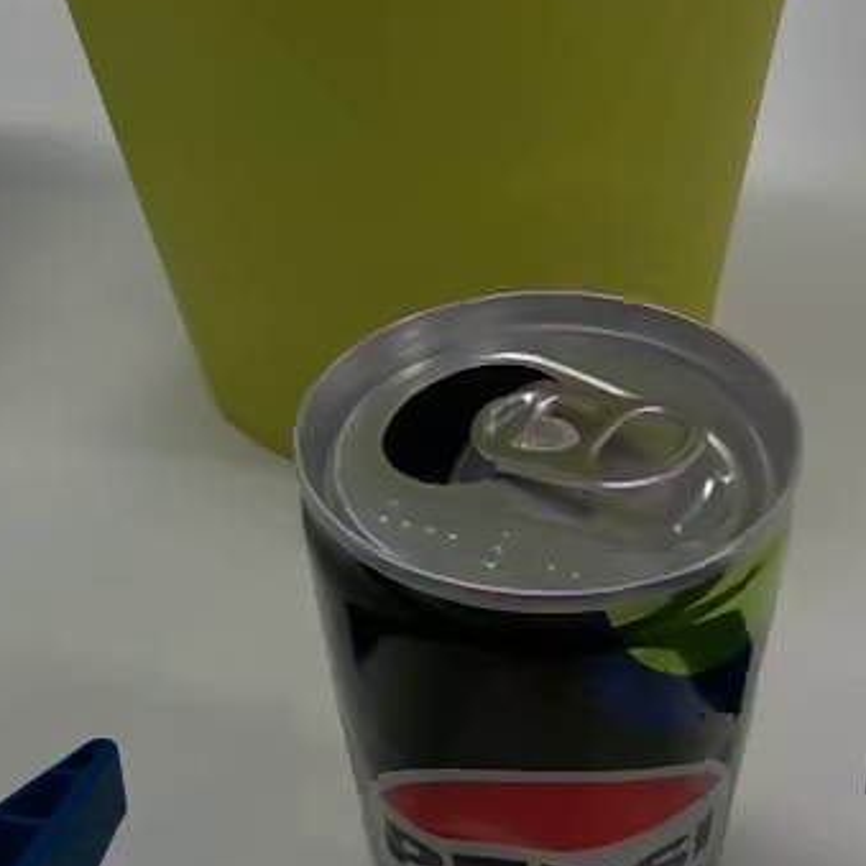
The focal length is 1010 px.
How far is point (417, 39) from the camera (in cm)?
18.2
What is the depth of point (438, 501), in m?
0.098
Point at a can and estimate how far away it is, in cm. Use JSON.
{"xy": [545, 596], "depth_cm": 8.7}
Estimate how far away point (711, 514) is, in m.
0.095
